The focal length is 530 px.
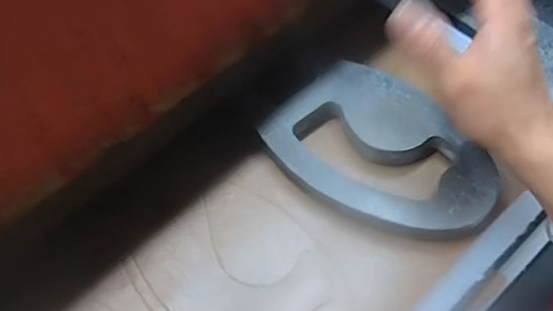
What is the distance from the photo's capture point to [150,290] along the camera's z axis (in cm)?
34.3

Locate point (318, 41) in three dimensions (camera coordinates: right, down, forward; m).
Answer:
(0.032, -0.086, 0.400)

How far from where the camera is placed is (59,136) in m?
0.295

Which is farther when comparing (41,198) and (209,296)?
(209,296)

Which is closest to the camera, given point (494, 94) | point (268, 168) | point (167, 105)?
point (494, 94)

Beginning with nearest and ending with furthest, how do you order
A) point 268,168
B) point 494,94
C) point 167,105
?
point 494,94 → point 167,105 → point 268,168

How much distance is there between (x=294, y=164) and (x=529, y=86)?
0.153m

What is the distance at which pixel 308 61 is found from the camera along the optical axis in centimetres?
40.3

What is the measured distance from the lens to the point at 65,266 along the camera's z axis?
0.341 metres

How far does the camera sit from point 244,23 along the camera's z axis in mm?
340

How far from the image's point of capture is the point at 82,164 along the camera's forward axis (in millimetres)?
310

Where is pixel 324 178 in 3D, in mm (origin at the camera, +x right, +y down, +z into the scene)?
(32, 16, 359)

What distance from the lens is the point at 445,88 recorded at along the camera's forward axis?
0.944 ft

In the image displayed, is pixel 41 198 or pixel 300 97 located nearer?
pixel 41 198

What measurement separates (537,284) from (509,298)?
0.026 meters

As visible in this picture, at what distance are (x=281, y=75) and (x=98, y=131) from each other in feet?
0.483

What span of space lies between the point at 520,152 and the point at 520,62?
4.8 cm

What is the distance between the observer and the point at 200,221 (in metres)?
0.370

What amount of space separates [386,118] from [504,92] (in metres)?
0.106

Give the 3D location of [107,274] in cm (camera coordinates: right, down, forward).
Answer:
(-11.3, 7.9, 35.3)

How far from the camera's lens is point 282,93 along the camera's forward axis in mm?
400

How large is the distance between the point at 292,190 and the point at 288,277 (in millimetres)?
64

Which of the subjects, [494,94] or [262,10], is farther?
[262,10]
